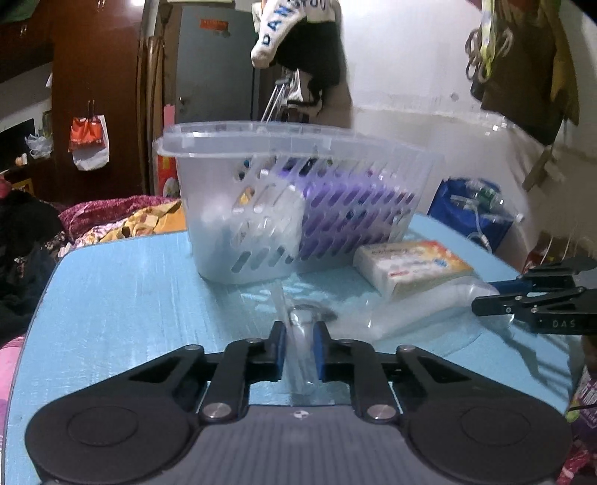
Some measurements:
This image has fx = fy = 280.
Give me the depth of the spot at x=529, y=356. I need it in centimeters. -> 18.6 cm or so.
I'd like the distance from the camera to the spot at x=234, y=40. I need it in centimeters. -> Its depth is about 191.5 cm.
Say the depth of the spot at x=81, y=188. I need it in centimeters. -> It's roughly 167.7 cm from the lens.
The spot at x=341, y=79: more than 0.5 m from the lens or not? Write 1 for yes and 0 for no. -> 1
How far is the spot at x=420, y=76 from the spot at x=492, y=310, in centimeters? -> I get 97.8 cm.
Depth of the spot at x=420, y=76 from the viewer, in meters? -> The depth is 0.786 m.
